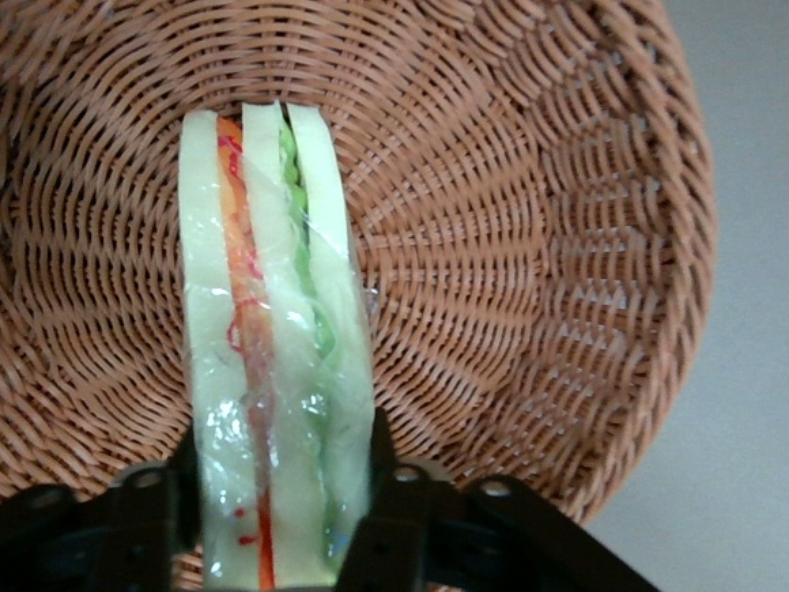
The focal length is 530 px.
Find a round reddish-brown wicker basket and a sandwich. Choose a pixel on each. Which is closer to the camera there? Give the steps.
Round reddish-brown wicker basket: at (501, 85), depth ≈ 19.8 cm
Sandwich: at (278, 336), depth ≈ 14.0 cm
Comparison: 14.0 < 19.8
Closer to the camera: sandwich
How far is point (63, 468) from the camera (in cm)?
21.5
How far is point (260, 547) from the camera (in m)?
0.129
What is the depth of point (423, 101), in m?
0.199
